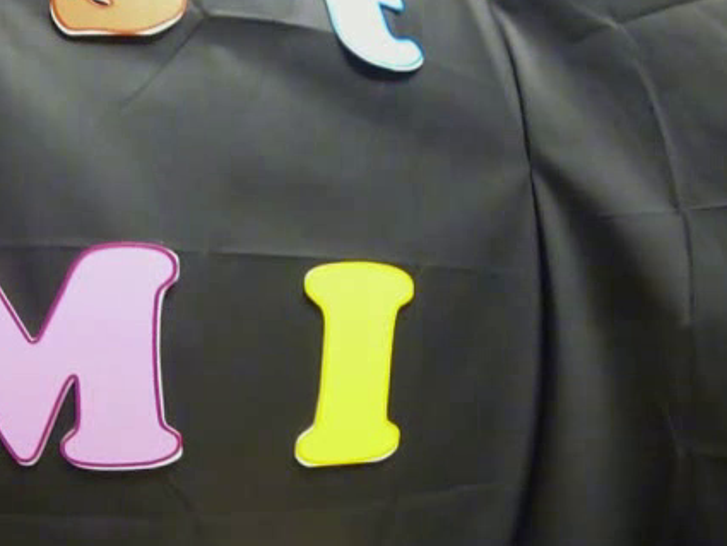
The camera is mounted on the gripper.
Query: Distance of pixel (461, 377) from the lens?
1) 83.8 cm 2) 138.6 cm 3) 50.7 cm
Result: 1
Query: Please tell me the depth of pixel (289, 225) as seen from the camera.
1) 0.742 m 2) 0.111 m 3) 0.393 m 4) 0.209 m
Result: 1
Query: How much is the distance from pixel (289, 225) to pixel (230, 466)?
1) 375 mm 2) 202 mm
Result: 1
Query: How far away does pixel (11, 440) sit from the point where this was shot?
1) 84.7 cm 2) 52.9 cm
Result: 2
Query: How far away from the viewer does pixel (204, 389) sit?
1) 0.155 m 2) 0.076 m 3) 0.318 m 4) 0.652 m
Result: 4
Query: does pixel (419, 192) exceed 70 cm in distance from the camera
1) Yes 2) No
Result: 1
